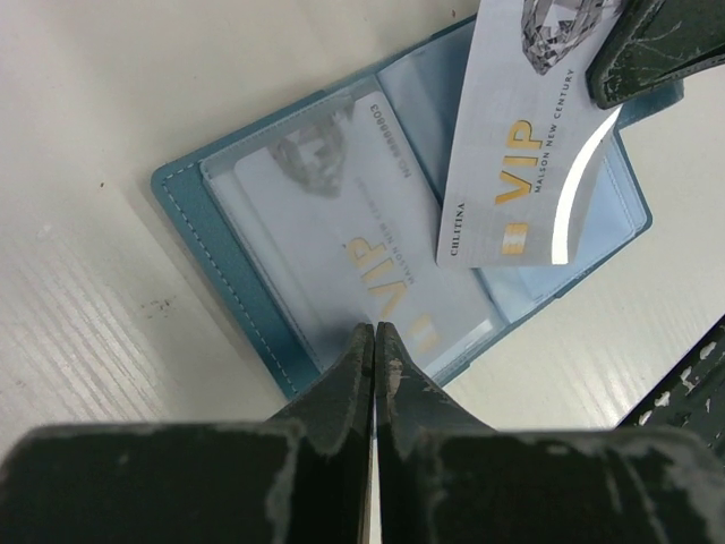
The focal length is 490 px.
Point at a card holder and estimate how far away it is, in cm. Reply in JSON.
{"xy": [301, 203], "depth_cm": 14.2}
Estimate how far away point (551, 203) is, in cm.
16.1
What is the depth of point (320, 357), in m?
0.147
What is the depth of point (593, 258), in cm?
18.2
